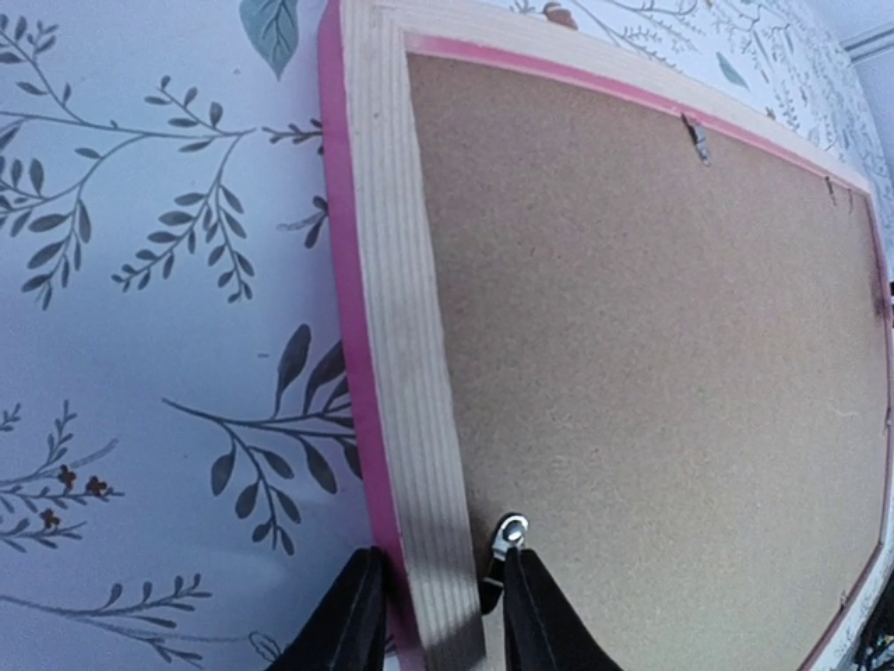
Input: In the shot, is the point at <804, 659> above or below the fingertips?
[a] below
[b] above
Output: a
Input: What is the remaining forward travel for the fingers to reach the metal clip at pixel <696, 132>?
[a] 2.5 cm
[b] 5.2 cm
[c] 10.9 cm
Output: c
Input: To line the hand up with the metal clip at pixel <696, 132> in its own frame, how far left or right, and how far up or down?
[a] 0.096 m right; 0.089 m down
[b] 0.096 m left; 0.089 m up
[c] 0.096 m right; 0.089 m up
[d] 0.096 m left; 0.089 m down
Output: c
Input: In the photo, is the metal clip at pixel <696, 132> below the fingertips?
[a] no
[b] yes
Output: a
